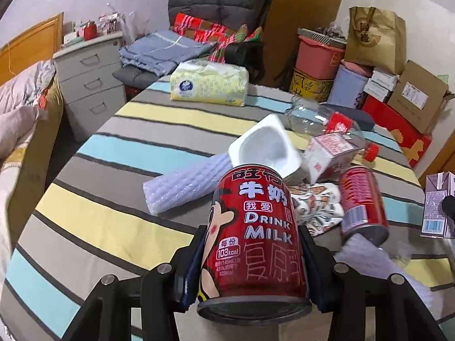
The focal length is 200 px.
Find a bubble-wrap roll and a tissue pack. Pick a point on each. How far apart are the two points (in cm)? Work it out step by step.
Bubble-wrap roll: pixel (188, 184), depth: about 16.9 cm
Tissue pack: pixel (209, 83), depth: about 29.5 cm
Offset across the image: about 16.0 cm
Depth offset = 29.5 - 16.9 = 12.6 cm
Distance = sqrt(offset across the image^2 + depth offset^2) = sqrt(16.0^2 + 12.6^2) = 20.4 cm
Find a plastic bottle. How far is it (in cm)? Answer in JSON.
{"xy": [325, 119], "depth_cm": 26.4}
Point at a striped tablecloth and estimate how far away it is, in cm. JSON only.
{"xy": [103, 223], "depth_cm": 14.6}
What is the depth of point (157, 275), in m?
0.068
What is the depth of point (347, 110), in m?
0.367
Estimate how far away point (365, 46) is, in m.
0.655
